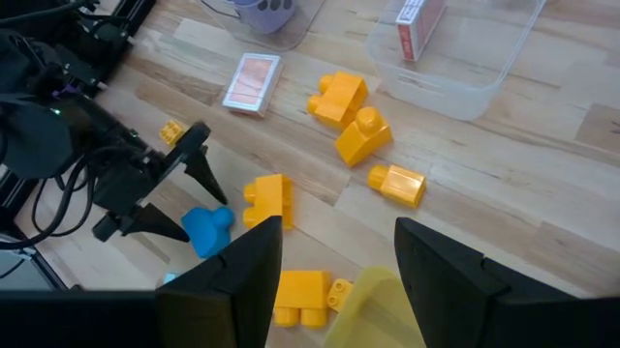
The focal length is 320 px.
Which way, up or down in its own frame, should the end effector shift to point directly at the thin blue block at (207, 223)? Down
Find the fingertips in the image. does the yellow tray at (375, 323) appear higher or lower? Lower
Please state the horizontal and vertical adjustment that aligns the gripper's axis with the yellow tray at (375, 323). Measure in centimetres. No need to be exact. Right by 6 centimetres / down by 21 centimetres
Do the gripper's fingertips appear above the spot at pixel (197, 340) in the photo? Yes
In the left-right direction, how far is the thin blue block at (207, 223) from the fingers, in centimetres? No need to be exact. Left by 14 centimetres
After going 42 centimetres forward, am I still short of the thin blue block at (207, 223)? No
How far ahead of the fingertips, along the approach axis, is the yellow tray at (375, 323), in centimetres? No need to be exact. 16 centimetres
